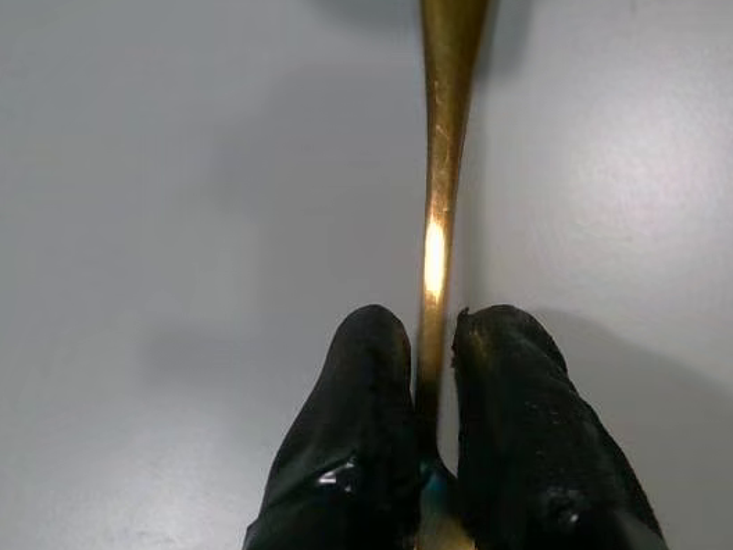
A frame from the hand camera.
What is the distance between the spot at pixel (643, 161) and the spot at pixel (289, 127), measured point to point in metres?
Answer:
0.076
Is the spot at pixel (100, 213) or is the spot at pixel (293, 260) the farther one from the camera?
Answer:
spot at pixel (100, 213)
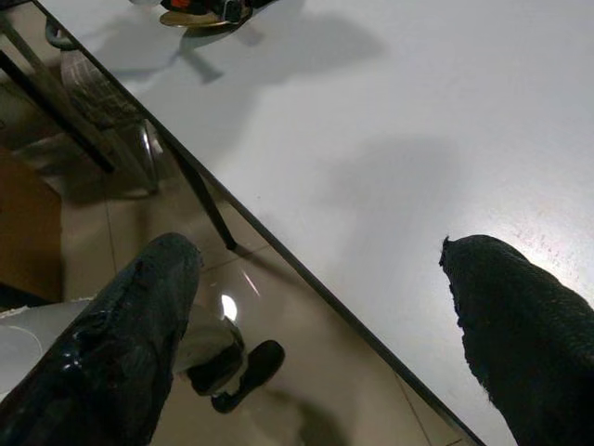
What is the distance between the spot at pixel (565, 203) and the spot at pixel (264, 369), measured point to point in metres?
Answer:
0.737
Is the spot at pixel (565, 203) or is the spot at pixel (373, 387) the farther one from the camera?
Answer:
spot at pixel (373, 387)
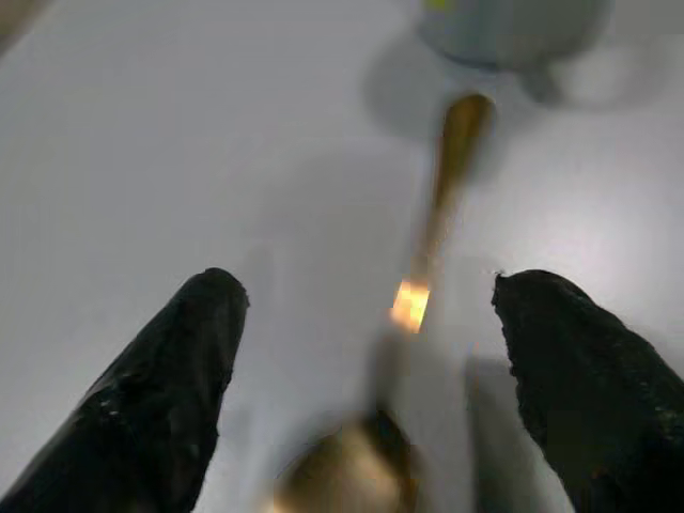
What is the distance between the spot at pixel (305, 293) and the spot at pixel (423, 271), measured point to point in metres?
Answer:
0.041
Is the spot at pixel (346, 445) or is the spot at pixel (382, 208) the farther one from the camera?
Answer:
spot at pixel (382, 208)
